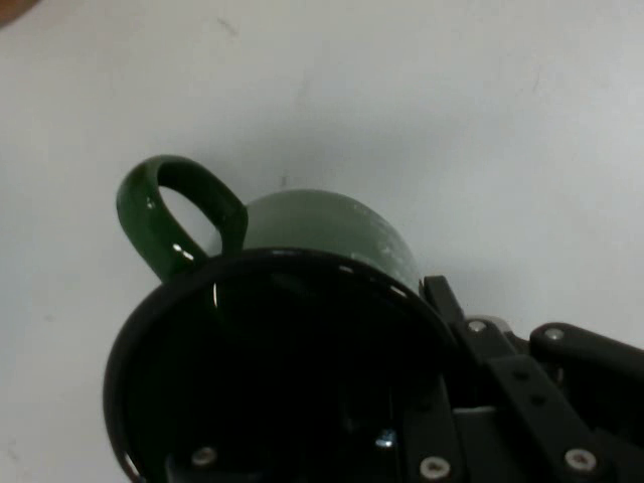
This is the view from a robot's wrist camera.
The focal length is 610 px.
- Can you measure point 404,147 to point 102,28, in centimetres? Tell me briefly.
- A straight line from point 404,147 to point 102,28 would be 14.6 cm long.
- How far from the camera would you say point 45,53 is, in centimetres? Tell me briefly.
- Point 45,53 appears at a camera distance of 28.4 cm.
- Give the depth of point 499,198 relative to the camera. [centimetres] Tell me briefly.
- In this image, the depth of point 499,198 is roughly 25.5 cm.
